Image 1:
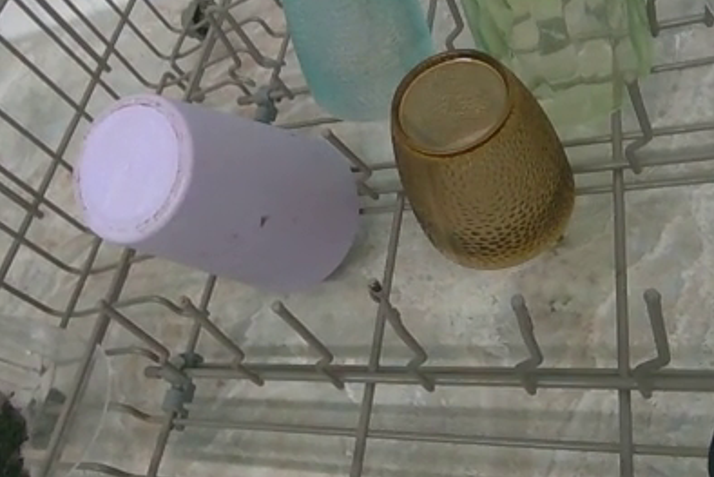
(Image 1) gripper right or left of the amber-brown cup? left
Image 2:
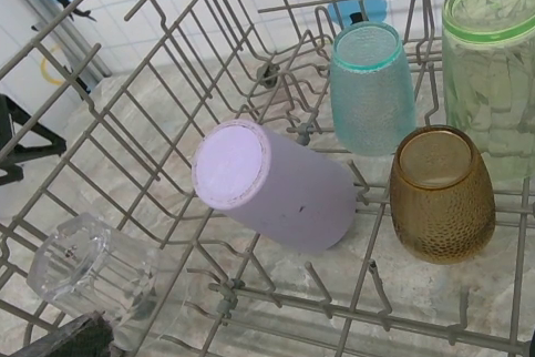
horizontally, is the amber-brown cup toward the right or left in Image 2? right
